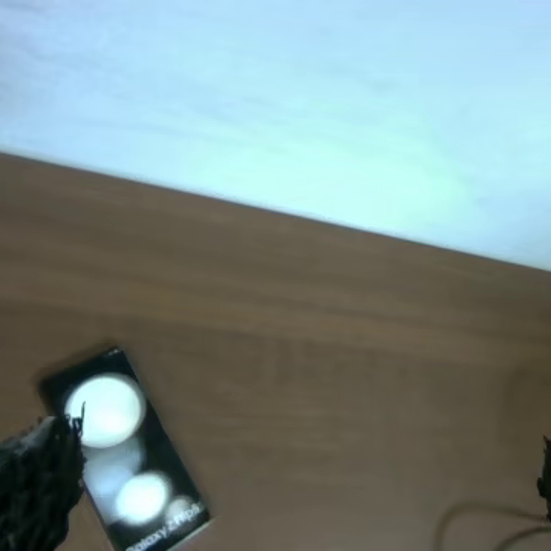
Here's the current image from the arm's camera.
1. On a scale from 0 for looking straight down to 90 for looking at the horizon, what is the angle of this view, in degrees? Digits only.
32
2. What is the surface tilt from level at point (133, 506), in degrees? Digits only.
0
